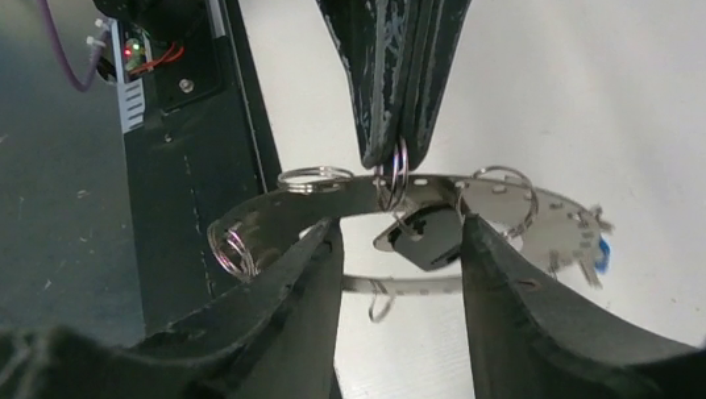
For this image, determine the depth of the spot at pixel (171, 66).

59.2 cm

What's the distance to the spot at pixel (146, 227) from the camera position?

55.2 cm

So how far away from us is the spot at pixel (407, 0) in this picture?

12.5 cm

